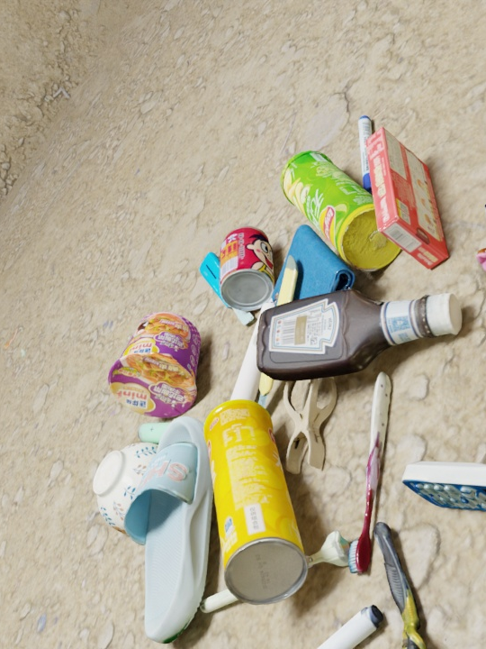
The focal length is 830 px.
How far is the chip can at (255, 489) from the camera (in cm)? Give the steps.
Opposite edges: (237, 399), (270, 603)
Real span across the view ≈ 18.9 cm
Span in the image = √((270 − 237)² + (603 − 399)²) = 207 px
Depth = focal length × real span / span in the image = 830 × 18.9 / 207 = 75.8 cm
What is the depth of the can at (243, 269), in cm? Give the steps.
Opposite edges: (246, 227), (248, 311)
Real span across the view ≈ 10.5 cm
Span in the image = √((248 − 246)² + (311 − 227)²) = 84 px
Depth = focal length × real span / span in the image = 830 × 10.5 / 84 = 103.8 cm
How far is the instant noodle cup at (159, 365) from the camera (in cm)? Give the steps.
Opposite edges: (162, 312), (162, 418)
Real span across the view ≈ 13.3 cm
Span in the image = 418 − 312 = 106 px
Depth = focal length × real span / span in the image = 830 × 13.3 / 106 = 104.1 cm
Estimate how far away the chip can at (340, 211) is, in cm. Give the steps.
Opposite edges: (293, 156), (388, 265)
Real span across the view ≈ 16.1 cm
Span in the image = √((388 − 293)² + (265 − 156)²) = 145 px
Depth = focal length × real span / span in the image = 830 × 16.1 / 145 = 92.2 cm
